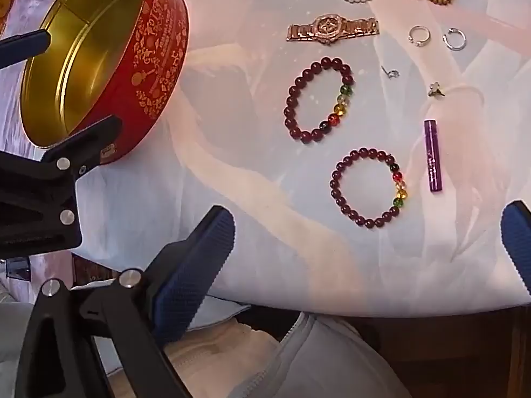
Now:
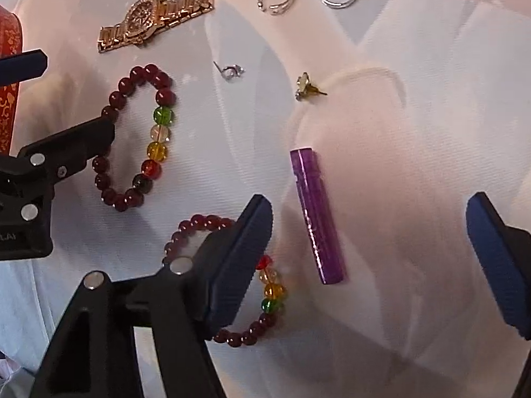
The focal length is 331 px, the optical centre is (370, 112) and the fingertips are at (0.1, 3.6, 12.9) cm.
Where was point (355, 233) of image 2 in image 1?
[449, 168]
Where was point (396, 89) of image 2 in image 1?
[480, 99]
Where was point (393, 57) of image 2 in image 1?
[480, 82]
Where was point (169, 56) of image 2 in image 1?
[348, 55]
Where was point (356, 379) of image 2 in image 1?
[433, 257]
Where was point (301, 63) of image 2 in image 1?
[432, 77]
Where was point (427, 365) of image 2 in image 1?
[473, 253]
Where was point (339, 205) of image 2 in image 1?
[443, 152]
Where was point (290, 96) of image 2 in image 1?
[425, 93]
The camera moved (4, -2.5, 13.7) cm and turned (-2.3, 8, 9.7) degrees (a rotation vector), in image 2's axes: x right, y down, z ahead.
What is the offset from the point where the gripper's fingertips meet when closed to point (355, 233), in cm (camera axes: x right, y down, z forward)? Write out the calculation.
In image 1: (449, 168)
Lens distortion: small
With the camera's turn undone = (449, 168) rotated by (2.3, -8, -9.7) degrees = (408, 143)
Parallax in y = 143 − 233 = -90 px
Pixels from centre = 143 − 112 = 31 px
Depth = (focal length × move down − pixels from centre × move ahead) ÷ parallax = (331 × (-2.5) − 31 × 13.7) ÷ (-90) = (-827.5 − 424.7) ÷ (-90) = -1252.2 ÷ (-90) = 13.9 cm
Right of the camera ≈ -0.7 cm
Down from the camera ≈ 5.3 cm
From the fingertips = (right, down, depth) − fingertips = (-0.7, 5.3, 13.9) − (0.1, 3.6, 12.9) = (-0.8, 1.7, 1.0) cm
Between the fingers? no
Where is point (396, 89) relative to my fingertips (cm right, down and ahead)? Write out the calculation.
In image 1: (480, 99)
Lens distortion: too large to triangulate
Depth by eye ≈ 15.1 cm
Right of the camera = (x − centre x) × depth ÷ focal length = (396 − 370) × 15.1 ÷ 331 = 1.2 cm
Down from the camera = (y − centre y) × depth ÷ focal length = (89 − 112) × 15.1 ÷ 331 = -1.0 cm
From the fingertips = (right, down, depth) − fingertips = (1.2, -1.0, 15.1) − (0.1, 3.6, 12.9) = (1.1, -4.6, 2.2) cm
Between the fingers? no
